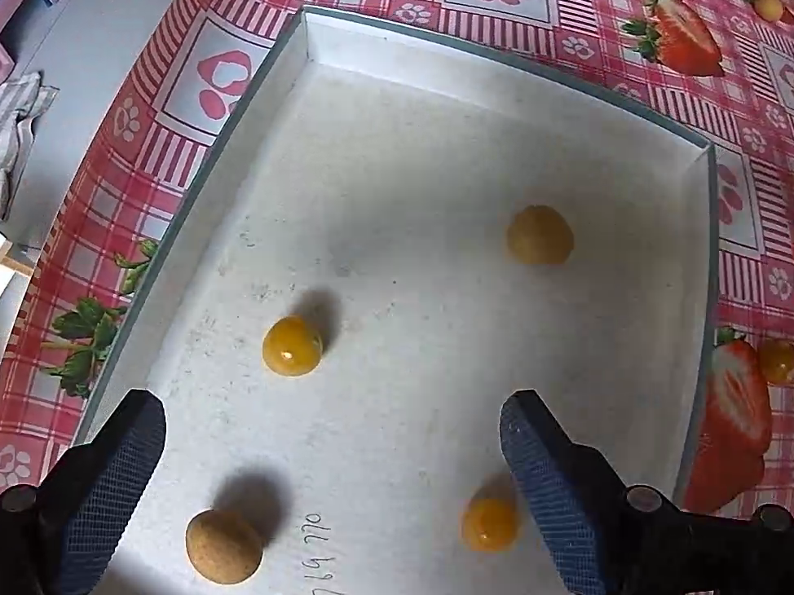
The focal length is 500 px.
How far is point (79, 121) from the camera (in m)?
0.95
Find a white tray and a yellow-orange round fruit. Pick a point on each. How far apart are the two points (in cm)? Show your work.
White tray: pixel (361, 187), depth: about 21.6 cm
Yellow-orange round fruit: pixel (293, 349), depth: about 17.8 cm
Difference in the image plane: about 6.9 cm
Depth difference = 21.6 - 17.8 = 3.8 cm
Distance = sqrt(difference in the image plane^2 + depth difference^2) = sqrt(6.9^2 + 3.8^2) = 7.9 cm
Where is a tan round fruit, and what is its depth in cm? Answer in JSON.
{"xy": [226, 551], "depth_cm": 14.4}
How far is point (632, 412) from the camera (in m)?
0.17
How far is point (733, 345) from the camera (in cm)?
18.2
